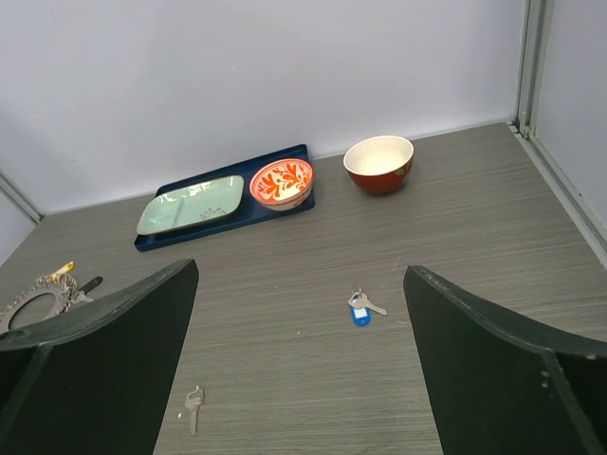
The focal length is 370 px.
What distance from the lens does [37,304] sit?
2.221 feet

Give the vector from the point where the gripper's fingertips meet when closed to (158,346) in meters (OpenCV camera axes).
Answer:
(-0.042, 0.019, -0.035)

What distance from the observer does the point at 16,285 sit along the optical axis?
741 mm

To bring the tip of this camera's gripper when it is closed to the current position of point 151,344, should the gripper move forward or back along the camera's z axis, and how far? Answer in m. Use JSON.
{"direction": "back", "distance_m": 0.041}

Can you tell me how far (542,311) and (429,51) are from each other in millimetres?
475

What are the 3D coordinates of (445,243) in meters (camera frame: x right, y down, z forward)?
(0.197, 0.023, 0.520)

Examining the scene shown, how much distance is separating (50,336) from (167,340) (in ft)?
0.164

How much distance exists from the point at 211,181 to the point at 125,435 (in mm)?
713

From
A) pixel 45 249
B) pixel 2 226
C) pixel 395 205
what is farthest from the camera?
pixel 2 226

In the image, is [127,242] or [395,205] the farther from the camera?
[127,242]

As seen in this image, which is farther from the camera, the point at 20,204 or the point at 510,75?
the point at 20,204

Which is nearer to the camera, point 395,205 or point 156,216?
point 395,205

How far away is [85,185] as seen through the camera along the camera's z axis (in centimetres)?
91.1

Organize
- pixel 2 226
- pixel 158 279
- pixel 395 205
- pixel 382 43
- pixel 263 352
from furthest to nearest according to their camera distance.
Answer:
pixel 2 226, pixel 382 43, pixel 395 205, pixel 263 352, pixel 158 279

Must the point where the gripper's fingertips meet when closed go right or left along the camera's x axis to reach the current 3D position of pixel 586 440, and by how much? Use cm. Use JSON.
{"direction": "right", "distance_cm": 4.8}

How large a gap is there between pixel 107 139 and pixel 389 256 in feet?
2.210

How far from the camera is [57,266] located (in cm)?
75.2

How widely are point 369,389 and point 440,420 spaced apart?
31.6cm

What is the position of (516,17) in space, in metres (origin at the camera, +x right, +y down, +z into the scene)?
(0.350, -0.347, 0.608)

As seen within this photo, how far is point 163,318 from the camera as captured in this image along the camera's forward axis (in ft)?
0.386

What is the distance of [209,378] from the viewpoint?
0.468 m

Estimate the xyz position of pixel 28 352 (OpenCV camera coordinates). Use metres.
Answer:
(-0.046, 0.021, 0.061)

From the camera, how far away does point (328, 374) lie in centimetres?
42.9

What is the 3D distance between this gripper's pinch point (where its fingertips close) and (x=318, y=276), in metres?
0.396

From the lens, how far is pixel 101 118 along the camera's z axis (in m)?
0.786

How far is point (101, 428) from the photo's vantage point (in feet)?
0.273

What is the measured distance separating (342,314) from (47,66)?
29.02 inches
